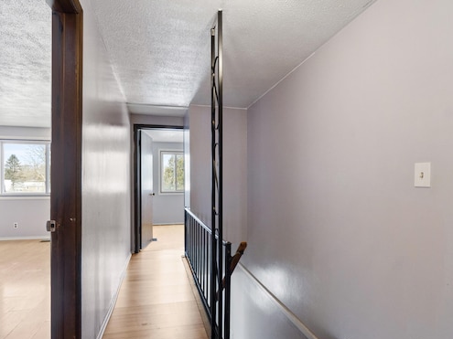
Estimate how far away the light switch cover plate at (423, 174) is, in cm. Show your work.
Opposite edges: (422, 162), (422, 187)
True size ≈ 12.7 cm
Size in the image = 187 - 162 = 25 px
Focal length ≈ 250 px
Depth = focal length × true size / size in the image = 250 × 12.7 / 25 = 127.0 cm
